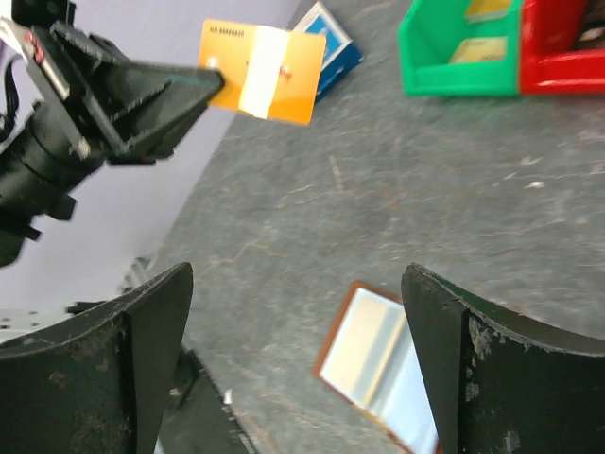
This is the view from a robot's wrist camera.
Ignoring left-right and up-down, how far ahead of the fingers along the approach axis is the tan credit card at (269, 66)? ~14.4 centimeters
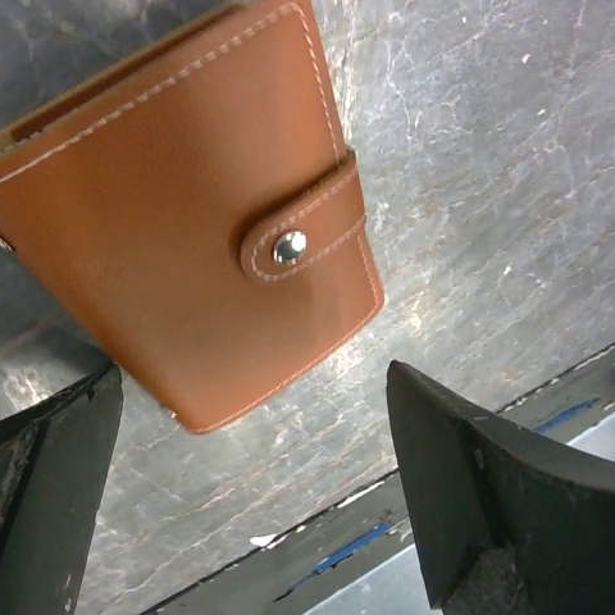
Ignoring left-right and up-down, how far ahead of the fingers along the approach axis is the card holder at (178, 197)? ~0.5 centimeters
